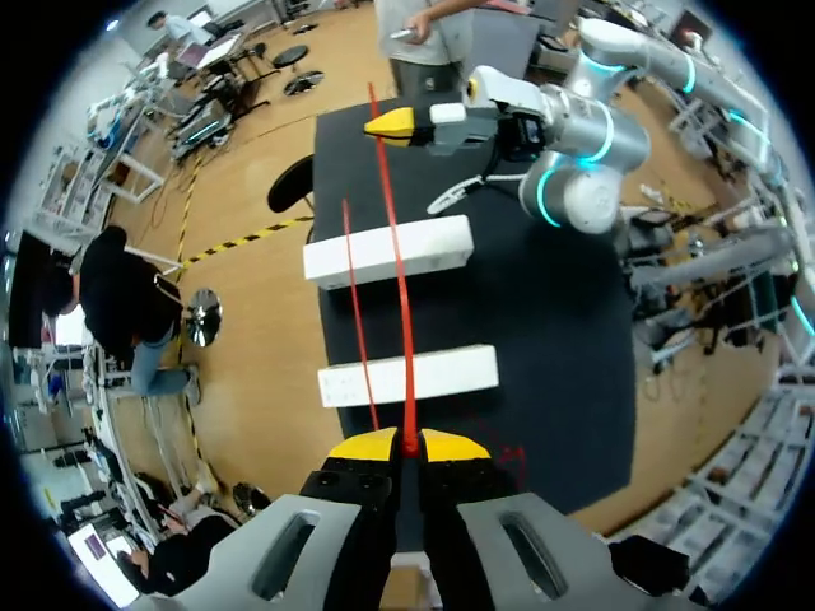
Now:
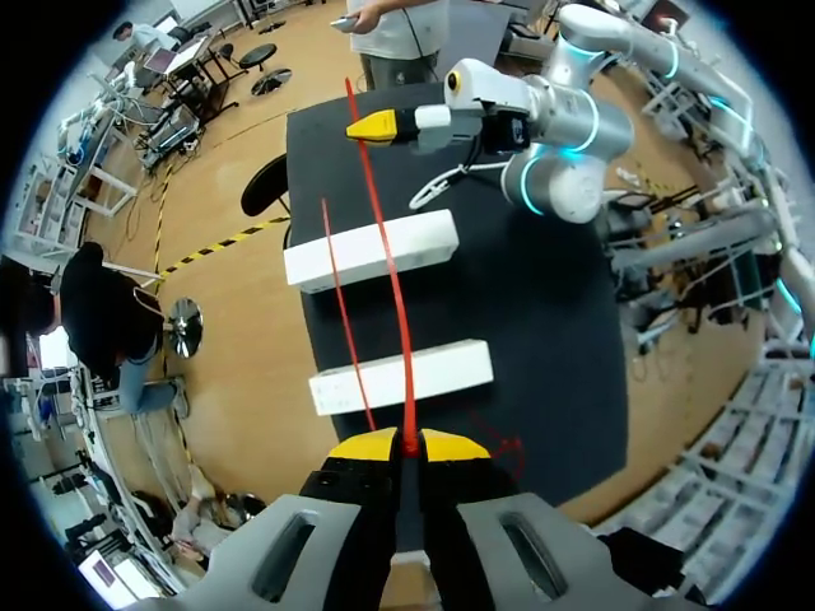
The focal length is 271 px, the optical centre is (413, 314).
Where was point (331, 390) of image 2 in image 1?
[338, 383]
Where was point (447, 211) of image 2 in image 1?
[463, 217]
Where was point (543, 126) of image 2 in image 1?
[558, 132]
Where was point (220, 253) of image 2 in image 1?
[244, 248]
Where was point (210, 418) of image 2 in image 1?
[221, 406]
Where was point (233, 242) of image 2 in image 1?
[258, 237]
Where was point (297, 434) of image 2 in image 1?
[306, 430]
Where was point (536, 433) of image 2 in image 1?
[540, 444]
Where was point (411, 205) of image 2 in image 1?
[429, 210]
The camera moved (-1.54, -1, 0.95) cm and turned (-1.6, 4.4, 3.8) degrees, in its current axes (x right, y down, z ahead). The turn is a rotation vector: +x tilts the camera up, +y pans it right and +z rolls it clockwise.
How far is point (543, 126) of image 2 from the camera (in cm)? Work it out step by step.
Match in image 1: (558, 132)
Lens distortion: too large to triangulate
Depth ~ 23.0 cm
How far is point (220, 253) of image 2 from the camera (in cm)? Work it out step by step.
Match in image 1: (244, 248)
Lens distortion: too large to triangulate
Depth ~ 128.5 cm
